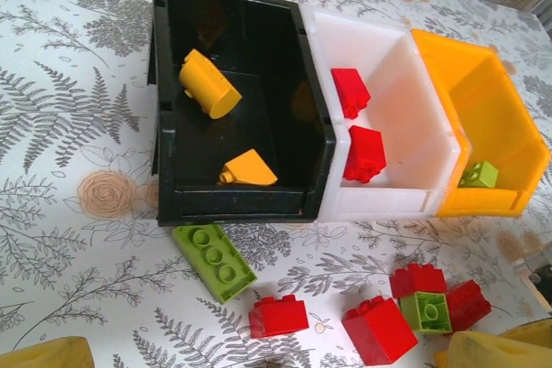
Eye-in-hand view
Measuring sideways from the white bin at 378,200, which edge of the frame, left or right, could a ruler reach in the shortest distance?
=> right
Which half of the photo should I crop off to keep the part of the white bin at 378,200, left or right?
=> left
